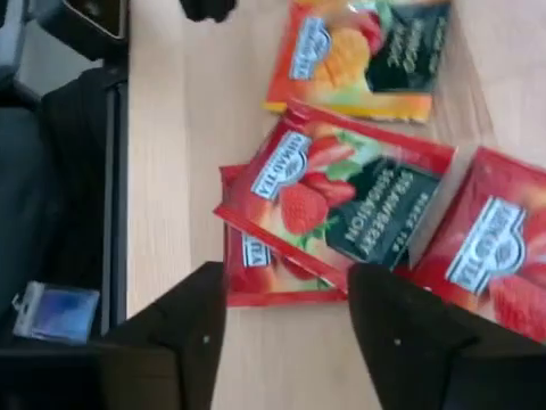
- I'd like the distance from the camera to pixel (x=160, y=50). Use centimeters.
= 23.2
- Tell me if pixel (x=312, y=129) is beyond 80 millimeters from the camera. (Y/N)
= Y
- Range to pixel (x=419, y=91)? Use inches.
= 6.2
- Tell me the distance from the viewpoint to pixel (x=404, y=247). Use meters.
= 0.135
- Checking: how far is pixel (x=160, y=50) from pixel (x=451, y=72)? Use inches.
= 6.7
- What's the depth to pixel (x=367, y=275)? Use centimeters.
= 9.5
